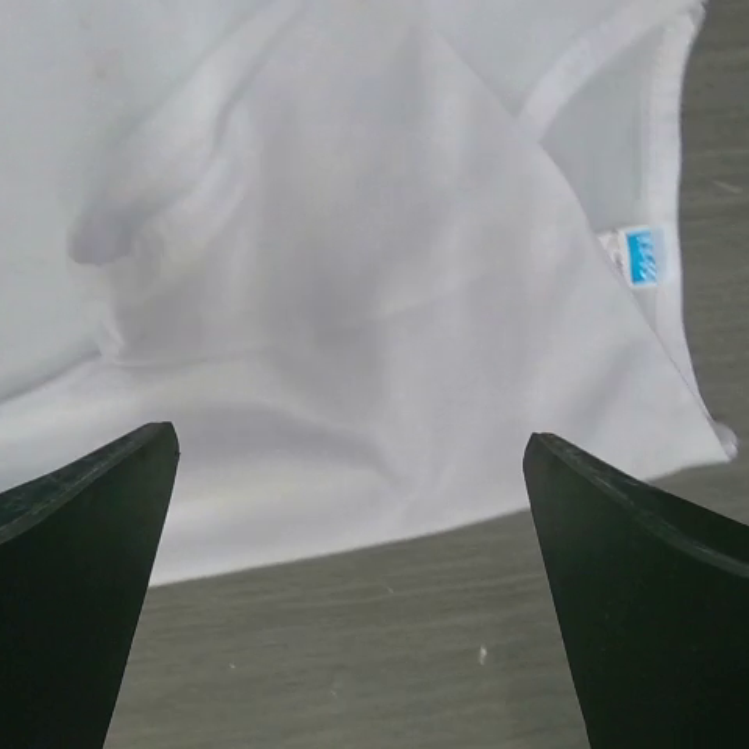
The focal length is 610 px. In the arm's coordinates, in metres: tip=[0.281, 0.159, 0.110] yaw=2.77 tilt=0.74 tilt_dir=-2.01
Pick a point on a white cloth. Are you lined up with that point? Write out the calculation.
White cloth: pixel (326, 214)
Spot straight below the gripper: (336, 385)
Gap right in the image ≈ -0.004 m
Gap up in the image ≈ 0.066 m
Image right, in the arm's axes = (cos(yaw), sin(yaw)) = (cos(2.77), sin(2.77)) = (-0.932, 0.363)
Image up, in the arm's axes = (-sin(yaw), cos(yaw)) = (-0.363, -0.932)
Move = gap right · image right + gap up · image up = -0.004 · (-0.932, 0.363) + 0.066 · (-0.363, -0.932) = (-0.020, -0.063) m
Target = tip + move = (0.281, 0.159) + (-0.020, -0.063) = (0.261, 0.096) m
Length of the move = √((-0.020)² + (-0.063)²) = 0.066 m
Lined up (within 0.02 m)? 0.066 ≥ 0.02, so no
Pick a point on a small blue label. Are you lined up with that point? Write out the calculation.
Small blue label: pixel (638, 241)
Spot straight below the gripper: (336, 385)
Gap right in the image ≈ 0.122 m
Gap up in the image ≈ 0.058 m
Image right, in the arm's axes = (cos(yaw), sin(yaw)) = (cos(2.77), sin(2.77)) = (-0.932, 0.363)
Image up, in the arm's axes = (-sin(yaw), cos(yaw)) = (-0.363, -0.932)
Move = gap right · image right + gap up · image up = 0.122 · (-0.932, 0.363) + 0.058 · (-0.363, -0.932) = (-0.135, -0.010) m
Target = tip + move = (0.281, 0.159) + (-0.135, -0.010) = (0.146, 0.149) m
Length of the move = √((-0.135)² + (-0.010)²) = 0.135 m
Lined up (within 0.02 m)? 0.135 ≥ 0.02, so no
